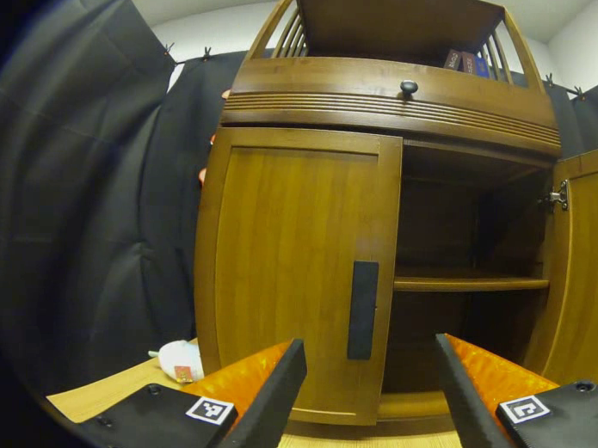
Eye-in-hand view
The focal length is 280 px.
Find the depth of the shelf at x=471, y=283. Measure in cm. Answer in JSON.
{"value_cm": 32.0}

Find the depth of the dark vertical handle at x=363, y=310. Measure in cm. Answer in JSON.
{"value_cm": 33.3}

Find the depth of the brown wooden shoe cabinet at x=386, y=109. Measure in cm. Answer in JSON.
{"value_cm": 35.2}

